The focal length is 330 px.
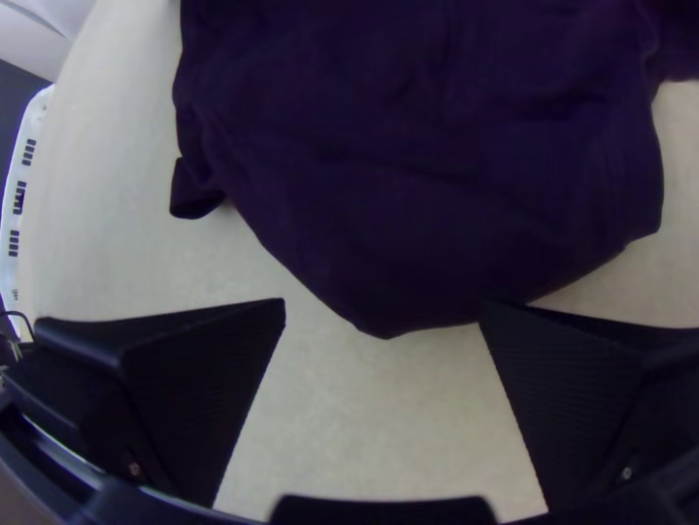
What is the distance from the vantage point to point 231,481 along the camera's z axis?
0.633ft

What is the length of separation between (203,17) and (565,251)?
0.906ft

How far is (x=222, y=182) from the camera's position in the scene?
0.161 meters

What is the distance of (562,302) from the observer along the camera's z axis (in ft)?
0.412

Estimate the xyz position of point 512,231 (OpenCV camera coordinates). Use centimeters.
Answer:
(5.9, -1.0, 11.1)

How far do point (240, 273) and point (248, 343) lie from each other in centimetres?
10.4

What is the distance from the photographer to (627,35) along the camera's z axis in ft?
0.301

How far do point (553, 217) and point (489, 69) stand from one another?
0.251ft

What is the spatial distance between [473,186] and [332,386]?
11.8 centimetres

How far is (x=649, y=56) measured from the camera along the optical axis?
0.086 metres

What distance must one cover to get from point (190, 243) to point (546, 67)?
223 millimetres

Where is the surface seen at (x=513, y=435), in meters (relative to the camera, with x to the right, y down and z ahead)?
(0.075, 0.086, 0.132)

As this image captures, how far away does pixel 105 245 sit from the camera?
0.812ft

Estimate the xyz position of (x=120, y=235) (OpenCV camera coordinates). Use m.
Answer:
(-0.197, -0.016, 0.236)

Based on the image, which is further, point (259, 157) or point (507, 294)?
point (259, 157)

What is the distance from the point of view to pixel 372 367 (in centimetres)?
15.6

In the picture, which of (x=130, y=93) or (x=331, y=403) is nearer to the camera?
(x=331, y=403)

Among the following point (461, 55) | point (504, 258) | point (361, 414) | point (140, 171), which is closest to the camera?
point (504, 258)

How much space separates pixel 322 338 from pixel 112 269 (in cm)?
21.3

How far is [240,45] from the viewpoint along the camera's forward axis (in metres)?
0.169

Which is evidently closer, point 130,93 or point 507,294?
point 507,294

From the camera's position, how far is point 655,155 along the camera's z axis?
85 millimetres

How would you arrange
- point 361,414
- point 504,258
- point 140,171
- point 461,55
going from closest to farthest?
point 504,258
point 461,55
point 361,414
point 140,171
